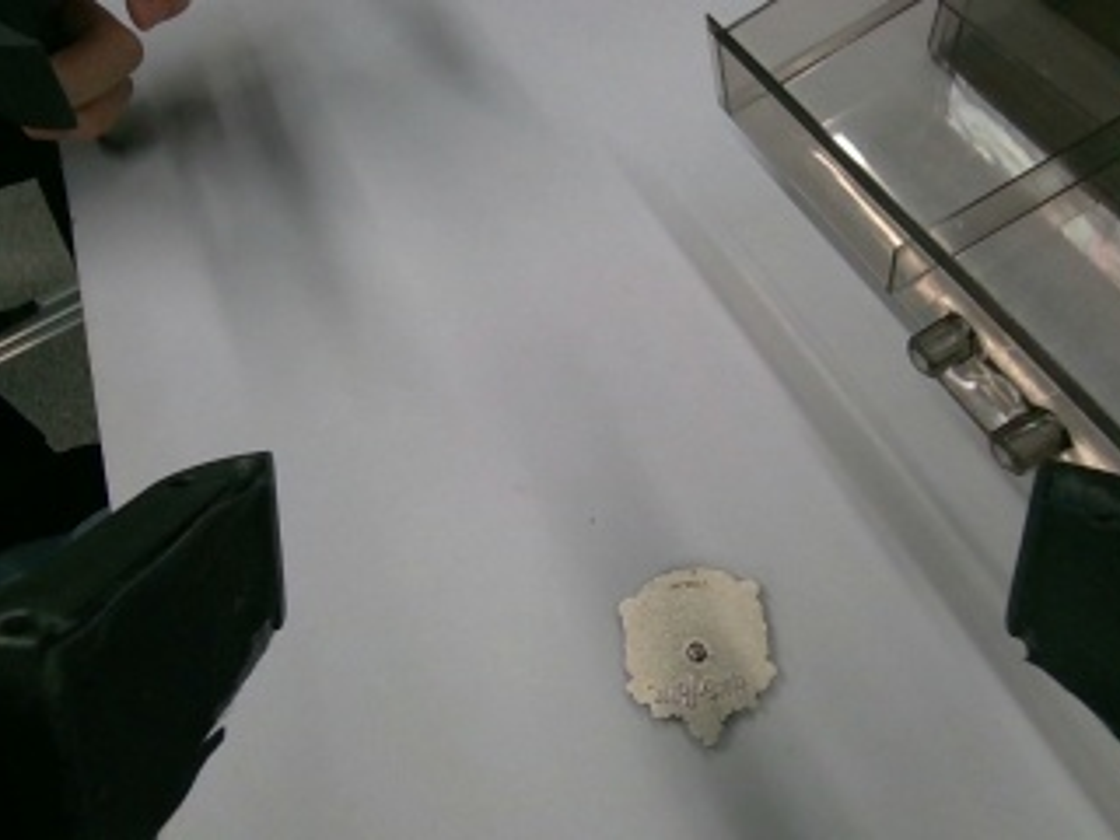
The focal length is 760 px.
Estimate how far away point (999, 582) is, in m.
0.17
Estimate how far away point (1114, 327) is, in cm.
19.4
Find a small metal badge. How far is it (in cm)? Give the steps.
Pixel: (698, 663)
Endpoints: (680, 570), (713, 739)
Span in pixels = √((713 − 680)² + (739 − 570)²) = 172 px
Actual span ≈ 3.9 cm
Distance = focal length × actual span ÷ span in pixels = 760 × 3.9 ÷ 172 = 17.2 cm
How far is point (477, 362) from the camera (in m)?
0.23
